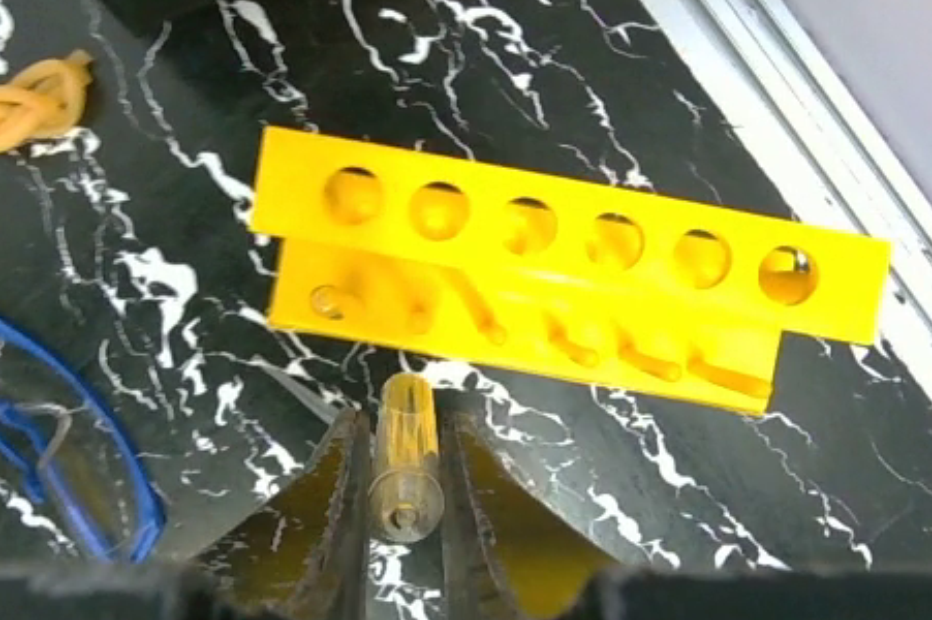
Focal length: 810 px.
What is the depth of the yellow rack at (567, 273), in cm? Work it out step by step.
Physical span ≈ 22.8 cm
Opposite edges: (250, 222), (876, 335)
Apparent span = √((876 − 250)² + (335 − 222)²) = 636 px
Depth = focal length × physical span ÷ apparent span = 810 × 22.8 ÷ 636 = 29.0 cm
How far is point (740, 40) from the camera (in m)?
0.396
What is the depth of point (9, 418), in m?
0.385
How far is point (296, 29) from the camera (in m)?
0.378
